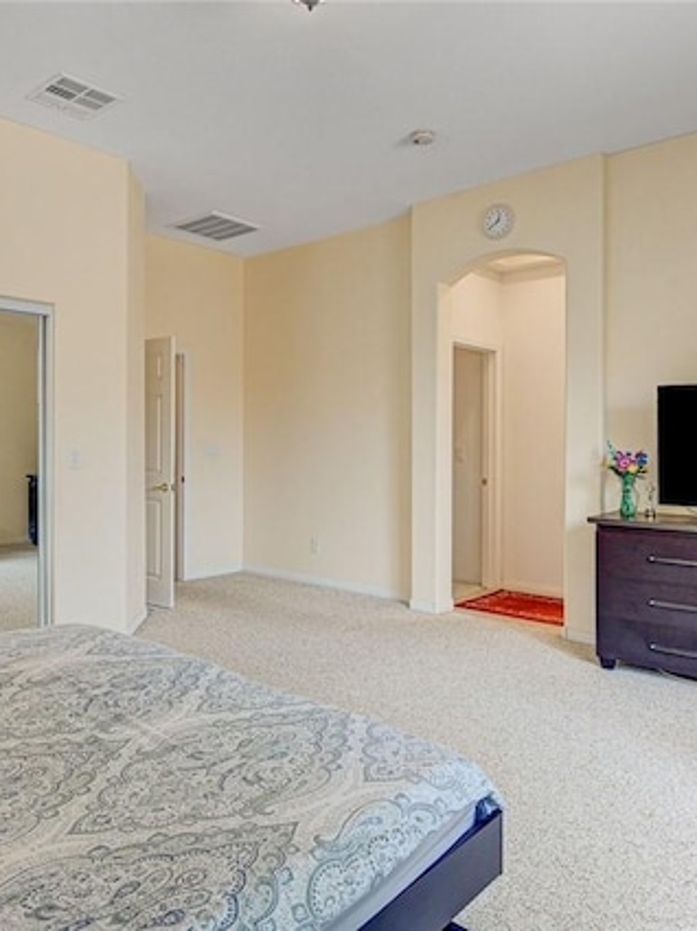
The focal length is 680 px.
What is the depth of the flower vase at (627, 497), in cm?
405.5
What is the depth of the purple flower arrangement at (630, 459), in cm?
405.9
